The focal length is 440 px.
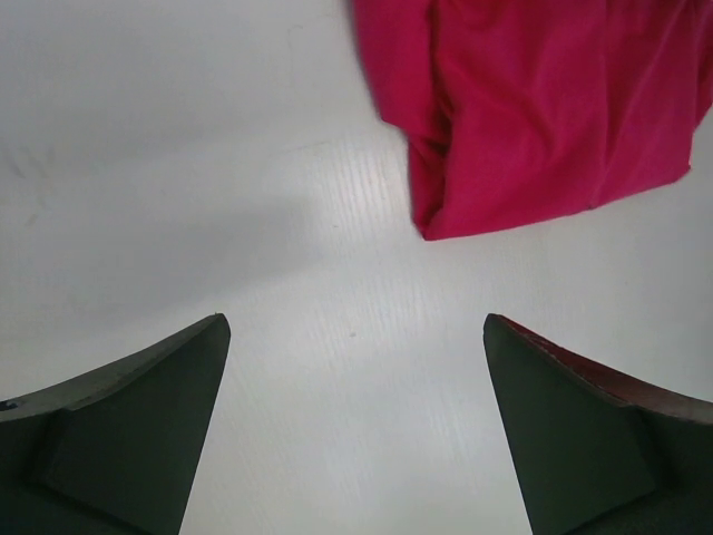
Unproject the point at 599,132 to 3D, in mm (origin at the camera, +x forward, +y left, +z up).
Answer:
(292, -162, 96)

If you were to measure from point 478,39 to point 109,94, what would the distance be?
0.217m

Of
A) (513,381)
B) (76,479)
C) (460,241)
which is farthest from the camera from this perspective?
(460,241)

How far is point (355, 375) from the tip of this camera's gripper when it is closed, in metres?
0.199

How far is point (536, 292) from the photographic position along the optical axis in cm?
36.5

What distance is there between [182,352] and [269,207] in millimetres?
187

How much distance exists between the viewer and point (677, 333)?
1.399 feet

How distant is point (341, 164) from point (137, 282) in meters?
0.153

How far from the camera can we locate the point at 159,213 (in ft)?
0.888

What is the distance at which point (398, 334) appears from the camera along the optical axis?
0.340 meters

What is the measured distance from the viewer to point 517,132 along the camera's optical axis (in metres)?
0.286

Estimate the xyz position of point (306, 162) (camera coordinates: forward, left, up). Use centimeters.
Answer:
(28.6, 3.4, 7.4)

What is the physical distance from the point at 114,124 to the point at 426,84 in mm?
191

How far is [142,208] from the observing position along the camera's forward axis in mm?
267

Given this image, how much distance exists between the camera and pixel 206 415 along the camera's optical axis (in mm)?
129

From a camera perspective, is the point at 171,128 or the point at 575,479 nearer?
the point at 575,479

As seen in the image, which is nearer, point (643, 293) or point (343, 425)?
point (343, 425)

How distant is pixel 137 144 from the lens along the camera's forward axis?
0.257 m

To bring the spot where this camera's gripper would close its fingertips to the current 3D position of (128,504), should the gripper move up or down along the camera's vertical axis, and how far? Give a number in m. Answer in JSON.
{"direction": "down", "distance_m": 0.029}

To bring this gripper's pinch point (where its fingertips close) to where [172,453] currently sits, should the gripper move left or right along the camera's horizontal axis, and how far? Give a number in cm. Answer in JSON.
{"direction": "left", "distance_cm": 4.4}

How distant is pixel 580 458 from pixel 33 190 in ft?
0.971

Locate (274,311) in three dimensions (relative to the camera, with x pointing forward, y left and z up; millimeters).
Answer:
(308, 59, -26)

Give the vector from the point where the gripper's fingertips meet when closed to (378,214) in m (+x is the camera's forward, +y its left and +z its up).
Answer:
(0.160, -0.015, 0.059)

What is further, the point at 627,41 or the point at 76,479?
the point at 627,41

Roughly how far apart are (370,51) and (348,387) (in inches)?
9.32

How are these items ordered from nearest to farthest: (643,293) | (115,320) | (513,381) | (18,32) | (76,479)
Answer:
(76,479), (513,381), (18,32), (115,320), (643,293)

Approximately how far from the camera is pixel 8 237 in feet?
0.827
